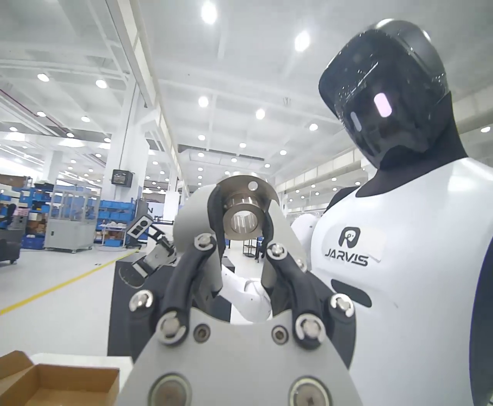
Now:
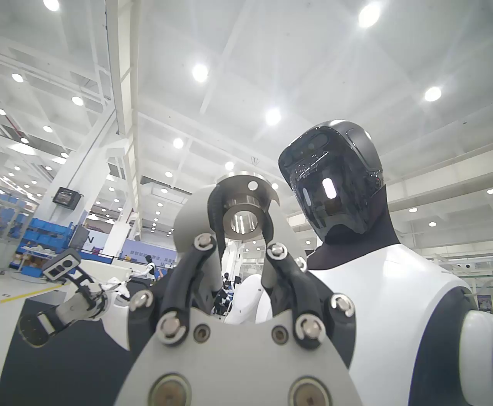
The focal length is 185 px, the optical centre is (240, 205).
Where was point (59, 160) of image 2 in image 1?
[104, 146]
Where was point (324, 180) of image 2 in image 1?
[376, 97]
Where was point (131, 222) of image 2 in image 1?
[179, 190]
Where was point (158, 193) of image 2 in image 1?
[196, 158]
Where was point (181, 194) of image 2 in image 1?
[217, 155]
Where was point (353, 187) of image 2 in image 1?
[412, 99]
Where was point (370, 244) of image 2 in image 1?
[433, 162]
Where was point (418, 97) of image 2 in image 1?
out of view
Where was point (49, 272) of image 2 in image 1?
[132, 232]
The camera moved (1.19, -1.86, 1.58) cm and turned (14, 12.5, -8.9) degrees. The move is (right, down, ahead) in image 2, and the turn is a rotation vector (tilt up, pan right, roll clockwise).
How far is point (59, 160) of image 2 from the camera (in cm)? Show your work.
In image 1: (104, 146)
Lens distortion: too large to triangulate
Estimated depth: about 592.6 cm
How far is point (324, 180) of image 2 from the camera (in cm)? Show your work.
In image 1: (376, 97)
Lens distortion: too large to triangulate
Estimated depth: about 33.4 cm
